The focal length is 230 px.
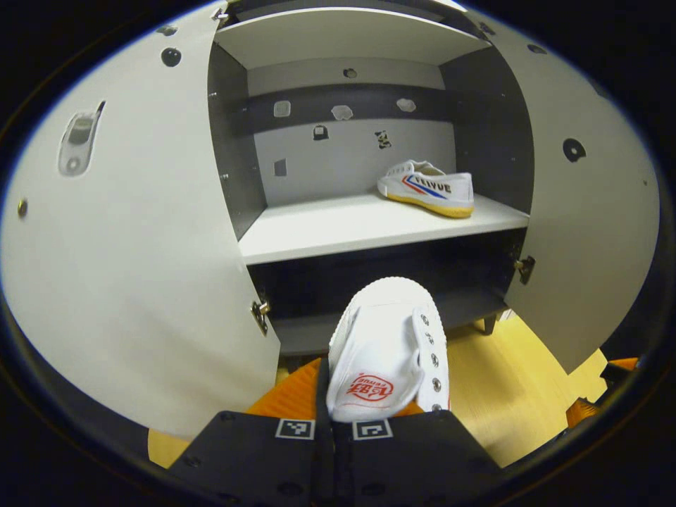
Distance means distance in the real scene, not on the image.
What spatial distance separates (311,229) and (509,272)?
1.234 ft

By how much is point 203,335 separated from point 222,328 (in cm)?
3.5

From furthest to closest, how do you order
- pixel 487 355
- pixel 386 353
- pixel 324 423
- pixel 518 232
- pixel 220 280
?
pixel 487 355
pixel 518 232
pixel 220 280
pixel 386 353
pixel 324 423

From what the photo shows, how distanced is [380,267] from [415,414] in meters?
0.460

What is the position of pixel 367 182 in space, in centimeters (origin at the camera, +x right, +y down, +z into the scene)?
(7.0, -18.8, 49.6)

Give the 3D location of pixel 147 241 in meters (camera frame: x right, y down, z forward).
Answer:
(-0.133, -0.010, 0.115)

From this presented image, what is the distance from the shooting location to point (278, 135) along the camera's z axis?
1.395ft

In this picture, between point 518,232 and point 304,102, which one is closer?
point 518,232

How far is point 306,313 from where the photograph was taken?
40.6cm

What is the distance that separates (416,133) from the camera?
0.435 metres

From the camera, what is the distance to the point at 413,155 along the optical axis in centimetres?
46.5

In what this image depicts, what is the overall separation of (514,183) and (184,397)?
54.3 cm

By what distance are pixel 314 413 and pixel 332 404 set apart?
0.037ft

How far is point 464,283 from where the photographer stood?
1.387 feet

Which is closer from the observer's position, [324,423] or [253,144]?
[324,423]

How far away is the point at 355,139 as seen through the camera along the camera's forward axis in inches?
17.44

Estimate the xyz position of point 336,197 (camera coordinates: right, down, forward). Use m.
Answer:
(-0.002, -0.144, 0.495)

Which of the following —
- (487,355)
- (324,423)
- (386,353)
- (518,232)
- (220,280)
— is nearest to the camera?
(324,423)

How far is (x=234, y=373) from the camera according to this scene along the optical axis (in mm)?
196

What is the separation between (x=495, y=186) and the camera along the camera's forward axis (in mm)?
347

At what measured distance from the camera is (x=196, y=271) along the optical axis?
0.176 m

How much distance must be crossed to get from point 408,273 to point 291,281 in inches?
10.36

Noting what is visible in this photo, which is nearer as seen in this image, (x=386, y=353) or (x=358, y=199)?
(x=386, y=353)
